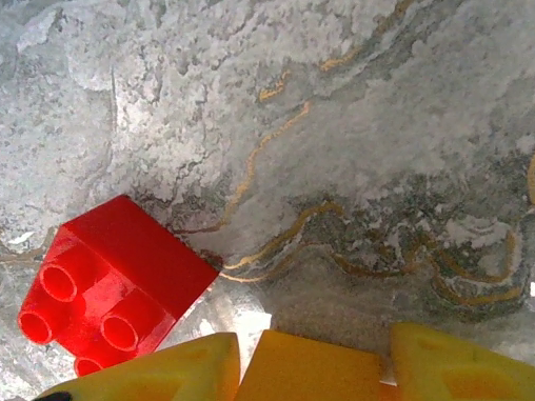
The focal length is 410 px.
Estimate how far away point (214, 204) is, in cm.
9.6
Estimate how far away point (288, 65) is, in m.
0.081
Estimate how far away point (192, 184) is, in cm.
9.6
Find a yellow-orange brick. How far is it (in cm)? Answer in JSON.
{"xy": [304, 386], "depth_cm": 8.7}
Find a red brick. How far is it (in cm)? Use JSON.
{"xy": [110, 280], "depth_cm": 8.7}
